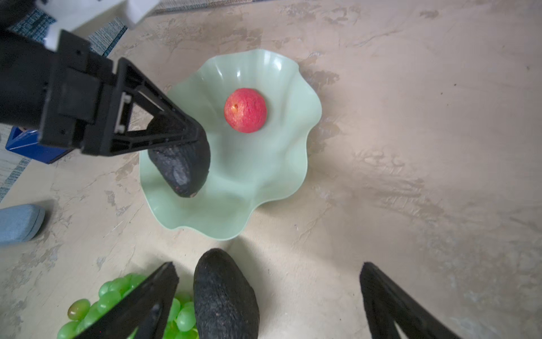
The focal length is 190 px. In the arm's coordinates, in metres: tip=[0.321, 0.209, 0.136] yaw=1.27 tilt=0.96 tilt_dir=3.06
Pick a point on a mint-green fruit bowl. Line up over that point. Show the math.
Mint-green fruit bowl: at (258, 161)
Going straight down, the gripper lands at: (300, 271)
Gap right in the image ≈ -0.046 m
Gap up in the image ≈ 0.125 m
Image right, in the arm's axes = (cos(yaw), sin(yaw)) = (cos(1.27), sin(1.27)) = (0.296, 0.955)
Image up, in the arm's axes = (-sin(yaw), cos(yaw)) = (-0.955, 0.296)
Move = gap right × image right + gap up × image up = -0.046 × (0.296, 0.955) + 0.125 × (-0.955, 0.296) = (-0.133, -0.007) m
New position = tip + move = (0.321, 0.209) + (-0.133, -0.007) = (0.188, 0.202) m
Distance to move = √((-0.133)² + (-0.007)²) = 0.133 m
Already lined up (within 0.02 m)? 0.133 ≥ 0.02, so no
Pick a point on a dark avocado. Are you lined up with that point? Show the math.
Dark avocado: at (224, 297)
Going straight down, the gripper lands at: (300, 271)
Gap right in the image ≈ -0.061 m
Gap up in the image ≈ -0.018 m
Image right, in the arm's axes = (cos(yaw), sin(yaw)) = (cos(1.27), sin(1.27)) = (0.296, 0.955)
Image up, in the arm's axes = (-sin(yaw), cos(yaw)) = (-0.955, 0.296)
Move = gap right × image right + gap up × image up = -0.061 × (0.296, 0.955) + (-0.018) × (-0.955, 0.296) = (-0.001, -0.064) m
New position = tip + move = (0.321, 0.209) + (-0.001, -0.064) = (0.320, 0.145) m
Distance to move = √((-0.001)² + (-0.064)²) = 0.064 m
Lined up (within 0.02 m)? 0.064 ≥ 0.02, so no
